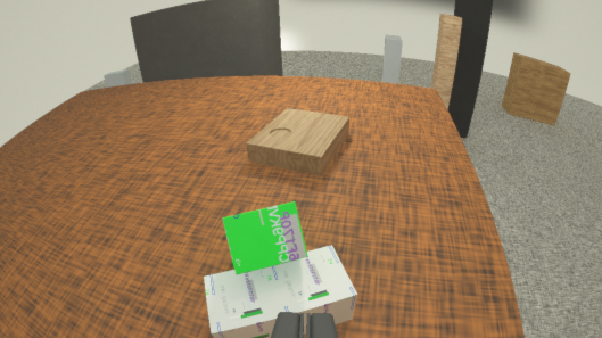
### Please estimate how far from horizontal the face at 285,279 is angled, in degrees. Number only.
0

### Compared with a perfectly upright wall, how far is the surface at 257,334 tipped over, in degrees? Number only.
0

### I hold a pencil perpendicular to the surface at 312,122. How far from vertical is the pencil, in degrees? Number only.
0

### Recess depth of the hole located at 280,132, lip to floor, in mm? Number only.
3

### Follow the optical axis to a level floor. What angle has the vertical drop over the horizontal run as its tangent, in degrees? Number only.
34

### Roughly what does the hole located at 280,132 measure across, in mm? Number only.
38

